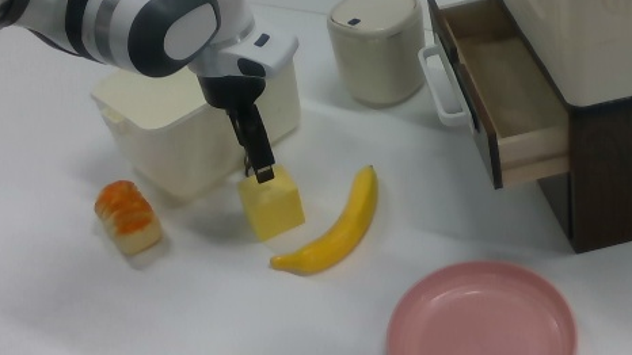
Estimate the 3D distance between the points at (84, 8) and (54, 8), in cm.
3.7
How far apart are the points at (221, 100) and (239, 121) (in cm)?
3.5
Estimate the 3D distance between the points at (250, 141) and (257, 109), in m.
0.056
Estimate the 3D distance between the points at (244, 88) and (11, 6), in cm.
26.8
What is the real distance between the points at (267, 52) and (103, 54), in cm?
17.2
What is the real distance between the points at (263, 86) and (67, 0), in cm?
24.8
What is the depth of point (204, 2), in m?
0.825
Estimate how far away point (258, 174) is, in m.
1.013
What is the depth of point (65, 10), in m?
0.822
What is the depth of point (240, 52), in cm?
89.7
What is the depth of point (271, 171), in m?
1.020
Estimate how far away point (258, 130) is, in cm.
95.2
